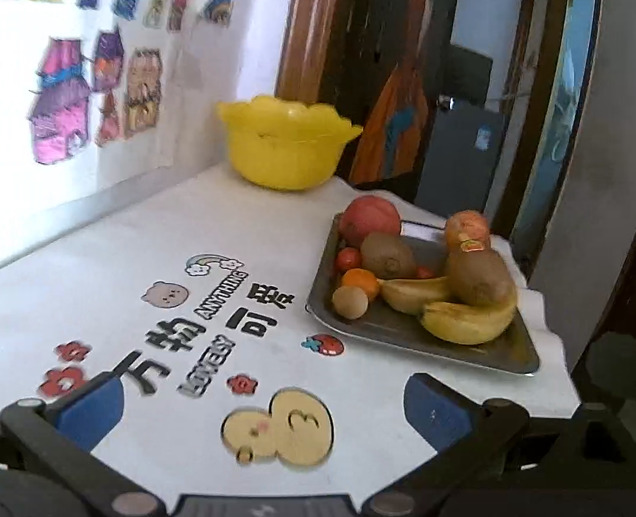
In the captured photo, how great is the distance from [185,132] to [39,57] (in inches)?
12.23

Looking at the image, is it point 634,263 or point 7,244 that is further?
point 634,263

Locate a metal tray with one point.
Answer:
[468, 351]

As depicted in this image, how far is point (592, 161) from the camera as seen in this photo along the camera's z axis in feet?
4.138

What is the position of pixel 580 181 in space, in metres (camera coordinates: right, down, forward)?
(0.944, -0.273, 1.344)

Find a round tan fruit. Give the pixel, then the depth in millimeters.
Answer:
(350, 302), 329 millimeters

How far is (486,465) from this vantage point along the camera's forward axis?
0.070 m

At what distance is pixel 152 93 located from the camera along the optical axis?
473mm

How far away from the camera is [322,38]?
69.7cm

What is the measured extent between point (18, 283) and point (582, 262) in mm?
1447

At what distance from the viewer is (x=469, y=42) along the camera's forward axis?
7.385 feet

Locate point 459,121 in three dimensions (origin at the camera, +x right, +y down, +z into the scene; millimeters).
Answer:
(710, -666, 2005)

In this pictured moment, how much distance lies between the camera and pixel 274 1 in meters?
0.680

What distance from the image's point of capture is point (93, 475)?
59 millimetres

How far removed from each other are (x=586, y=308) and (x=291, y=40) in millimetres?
1088

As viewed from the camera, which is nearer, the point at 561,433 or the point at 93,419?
the point at 561,433

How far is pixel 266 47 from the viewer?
0.712 meters

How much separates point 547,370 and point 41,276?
16.21 inches

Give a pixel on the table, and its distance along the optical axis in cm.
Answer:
[83,286], 30.1 cm

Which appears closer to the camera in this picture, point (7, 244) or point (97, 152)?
point (7, 244)

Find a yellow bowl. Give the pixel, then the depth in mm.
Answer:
[285, 144], 586 mm
